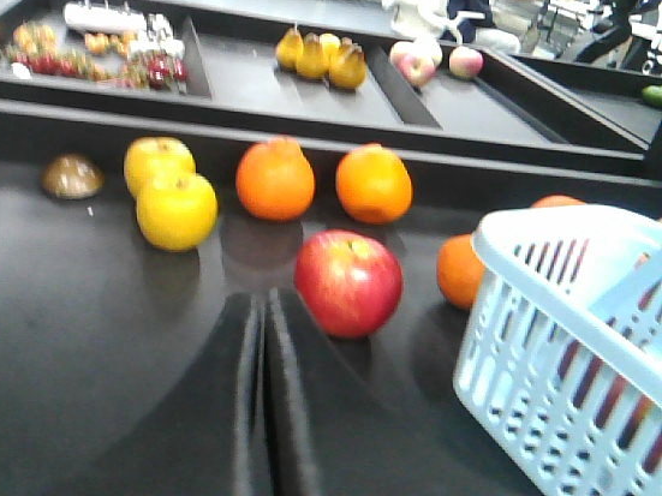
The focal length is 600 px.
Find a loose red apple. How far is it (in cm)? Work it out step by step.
Position in the image: (349, 284)
Edge pixels: (294, 284), (403, 284)
Span in the image = 403 − 294 = 109 px
Physical span ≈ 10.4 cm
Depth = focal length × physical span / span in the image = 600 × 10.4 / 109 = 57.2 cm
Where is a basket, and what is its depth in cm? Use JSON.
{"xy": [530, 365], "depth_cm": 44.7}
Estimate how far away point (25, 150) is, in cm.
76.2
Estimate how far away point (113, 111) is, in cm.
87.6
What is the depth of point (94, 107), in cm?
87.0
